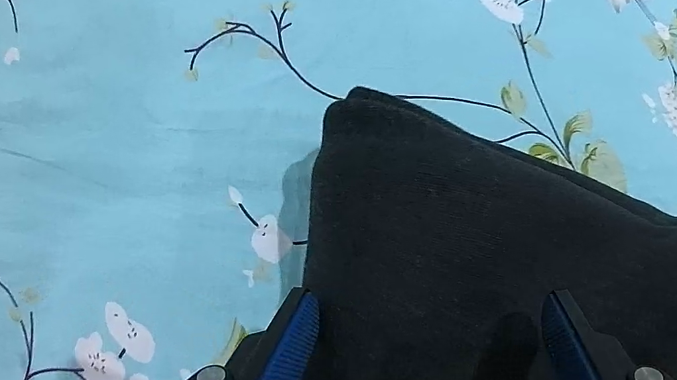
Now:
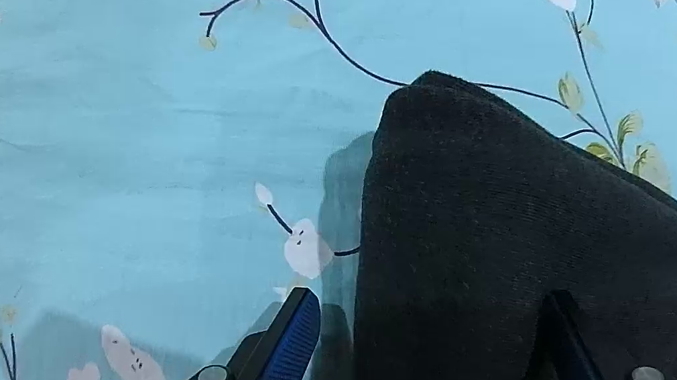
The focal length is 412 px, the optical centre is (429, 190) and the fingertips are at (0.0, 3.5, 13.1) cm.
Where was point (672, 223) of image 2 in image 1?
[620, 217]
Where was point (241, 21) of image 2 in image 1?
[217, 55]
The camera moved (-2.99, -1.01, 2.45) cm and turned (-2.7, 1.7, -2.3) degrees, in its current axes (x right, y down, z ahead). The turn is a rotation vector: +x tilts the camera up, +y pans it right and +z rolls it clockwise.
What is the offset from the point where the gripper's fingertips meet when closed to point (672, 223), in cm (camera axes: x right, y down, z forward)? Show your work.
In image 1: (620, 217)
Lens distortion: too large to triangulate
Estimated depth ≈ 14.1 cm
Right of the camera ≈ 9.5 cm
Down from the camera ≈ 1.3 cm
Offset = (right, down, depth) − fingertips = (9.5, 1.3, 14.1) − (0.0, 3.5, 13.1) = (9.5, -2.2, 1.0) cm
Would closing now pinch that exact spot? no
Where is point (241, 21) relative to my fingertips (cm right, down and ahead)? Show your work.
In image 1: (217, 55)
Lens distortion: too large to triangulate
Estimated depth ≈ 14.1 cm
Right of the camera ≈ -7.5 cm
Down from the camera ≈ -6.7 cm
Offset = (right, down, depth) − fingertips = (-7.5, -6.7, 14.1) − (0.0, 3.5, 13.1) = (-7.5, -10.2, 1.0) cm
Would closing now pinch that exact spot? no
